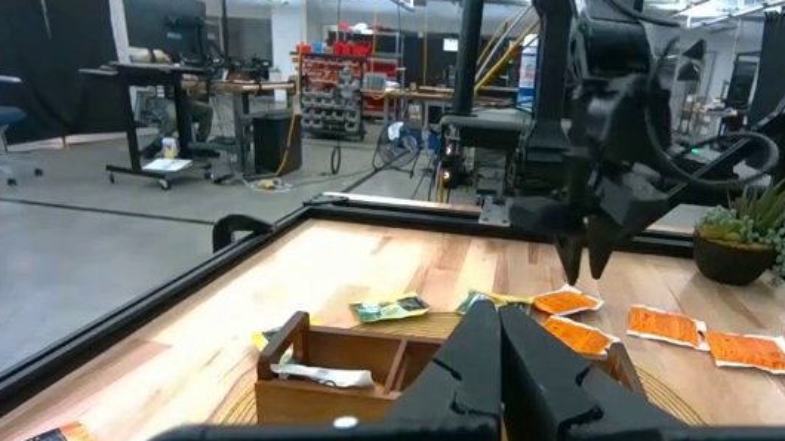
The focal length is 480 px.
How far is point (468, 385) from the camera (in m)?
0.068
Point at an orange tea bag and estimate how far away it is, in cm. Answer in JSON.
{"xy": [664, 326], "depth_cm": 57.4}
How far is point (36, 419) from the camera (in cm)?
35.9
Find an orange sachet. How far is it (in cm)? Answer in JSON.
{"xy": [568, 304], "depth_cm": 60.7}
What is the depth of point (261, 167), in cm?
385.3
